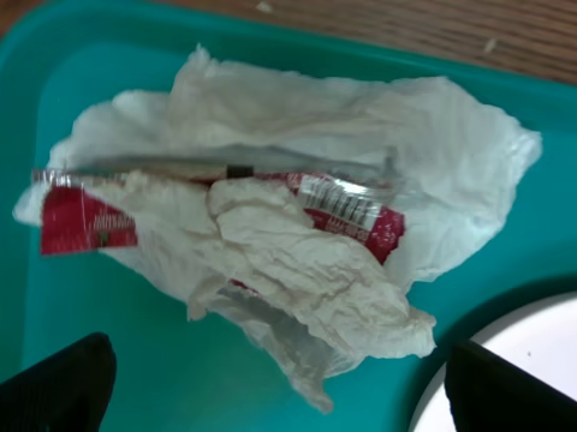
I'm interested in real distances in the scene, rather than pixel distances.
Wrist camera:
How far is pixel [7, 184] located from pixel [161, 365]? 109 mm or so.
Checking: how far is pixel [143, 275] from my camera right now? Roughly 168 mm from the viewpoint.
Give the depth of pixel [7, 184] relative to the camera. Looks like 164 mm.
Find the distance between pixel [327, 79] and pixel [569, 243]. approx 135 mm
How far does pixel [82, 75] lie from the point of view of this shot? About 164 mm from the camera.
